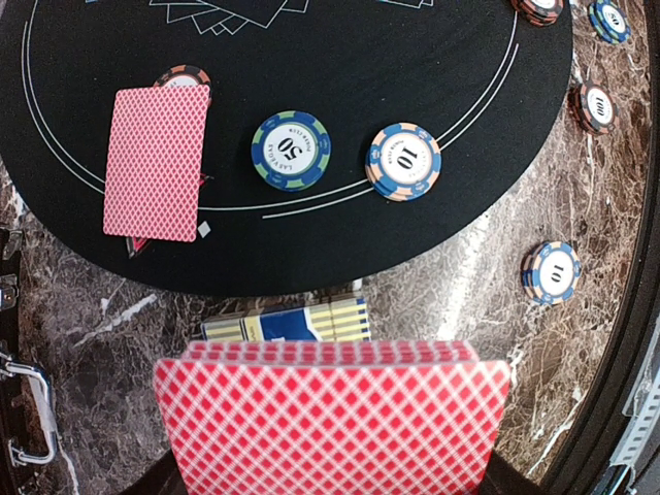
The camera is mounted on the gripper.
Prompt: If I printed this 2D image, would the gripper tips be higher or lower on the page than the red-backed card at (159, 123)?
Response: lower

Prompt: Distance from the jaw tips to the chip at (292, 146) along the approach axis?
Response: about 11 cm

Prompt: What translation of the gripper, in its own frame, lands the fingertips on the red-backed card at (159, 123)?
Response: 9 cm to the left / 8 cm up / 13 cm forward

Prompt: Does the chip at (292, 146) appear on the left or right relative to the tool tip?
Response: left

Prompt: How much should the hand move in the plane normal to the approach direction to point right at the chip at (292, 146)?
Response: 2 cm to the left / 6 cm up

